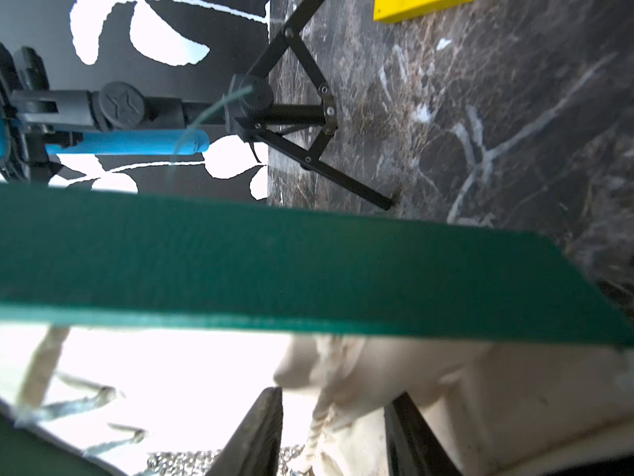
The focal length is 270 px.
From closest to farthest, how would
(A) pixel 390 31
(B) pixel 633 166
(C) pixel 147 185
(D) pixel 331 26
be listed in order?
1. (B) pixel 633 166
2. (A) pixel 390 31
3. (D) pixel 331 26
4. (C) pixel 147 185

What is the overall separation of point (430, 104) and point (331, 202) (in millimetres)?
139

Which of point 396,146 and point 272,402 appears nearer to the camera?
point 272,402

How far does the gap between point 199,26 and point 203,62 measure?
36 mm

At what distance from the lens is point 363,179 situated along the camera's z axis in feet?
0.699

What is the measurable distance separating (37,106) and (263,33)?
12.49 inches

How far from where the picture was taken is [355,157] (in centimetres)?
21.9

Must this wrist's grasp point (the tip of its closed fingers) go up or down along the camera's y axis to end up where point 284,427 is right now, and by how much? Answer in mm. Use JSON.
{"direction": "down", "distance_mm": 19}

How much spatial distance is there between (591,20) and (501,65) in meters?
0.028

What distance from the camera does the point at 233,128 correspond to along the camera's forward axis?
0.185 metres

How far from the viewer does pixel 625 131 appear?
78mm

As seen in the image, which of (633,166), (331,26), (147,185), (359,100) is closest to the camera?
(633,166)

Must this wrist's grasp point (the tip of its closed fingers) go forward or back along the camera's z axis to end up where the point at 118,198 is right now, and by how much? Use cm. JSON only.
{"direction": "back", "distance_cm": 2.3}

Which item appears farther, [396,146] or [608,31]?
[396,146]

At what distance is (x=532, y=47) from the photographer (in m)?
0.098

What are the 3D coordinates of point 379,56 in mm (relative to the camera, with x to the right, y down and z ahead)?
(42, -111, 177)

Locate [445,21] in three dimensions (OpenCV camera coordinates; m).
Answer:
(0.063, -0.098, 0.130)

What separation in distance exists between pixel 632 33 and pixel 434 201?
87mm

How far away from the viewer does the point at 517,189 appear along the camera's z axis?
4.29 inches

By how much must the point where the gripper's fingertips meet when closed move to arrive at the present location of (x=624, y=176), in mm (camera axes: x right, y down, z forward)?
(92, -71, -14)

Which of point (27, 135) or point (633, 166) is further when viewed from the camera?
point (27, 135)

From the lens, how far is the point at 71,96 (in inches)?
5.94

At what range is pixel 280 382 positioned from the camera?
8.5cm

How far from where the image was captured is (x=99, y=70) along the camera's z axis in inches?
13.65

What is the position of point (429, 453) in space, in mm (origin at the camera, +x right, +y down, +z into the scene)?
(27, 48, 61)

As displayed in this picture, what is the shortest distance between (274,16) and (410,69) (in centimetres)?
27.3

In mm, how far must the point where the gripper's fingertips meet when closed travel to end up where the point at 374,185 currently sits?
145
